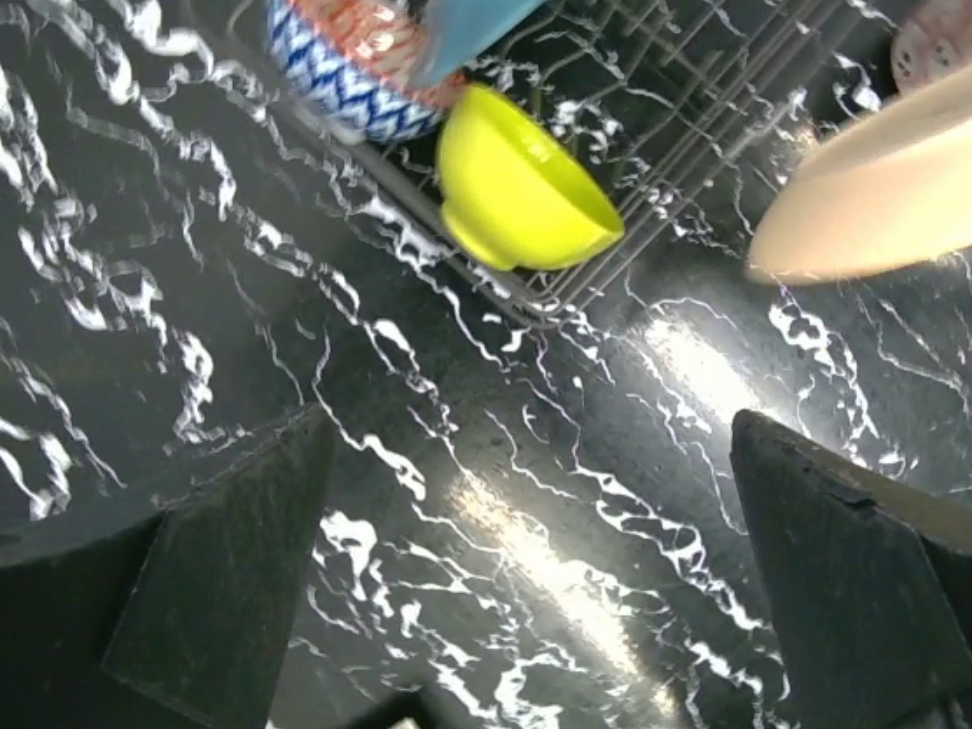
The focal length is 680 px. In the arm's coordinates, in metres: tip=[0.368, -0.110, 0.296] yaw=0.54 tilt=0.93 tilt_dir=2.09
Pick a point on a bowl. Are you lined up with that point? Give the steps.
Bowl: at (523, 203)
Where the gripper would land if lowered straight down: (519, 391)
Offset right in the picture ≈ -0.001 m
Offset up in the picture ≈ 0.089 m
Picture right, in the arm's axes = (cos(yaw), sin(yaw)) = (cos(0.54), sin(0.54)) = (0.858, 0.514)
Picture up, in the arm's axes = (-sin(yaw), cos(yaw)) = (-0.514, 0.858)
Move = offset right × picture right + offset up × picture up = -0.001 × (0.858, 0.514) + 0.089 × (-0.514, 0.858) = (-0.047, 0.076) m
New position = tip + move = (0.368, -0.110) + (-0.047, 0.076) = (0.321, -0.034) m
Length of the move = √((-0.047)² + 0.076²) = 0.089 m
Lined up (within 0.02 m)? 0.089 ≥ 0.02, so no
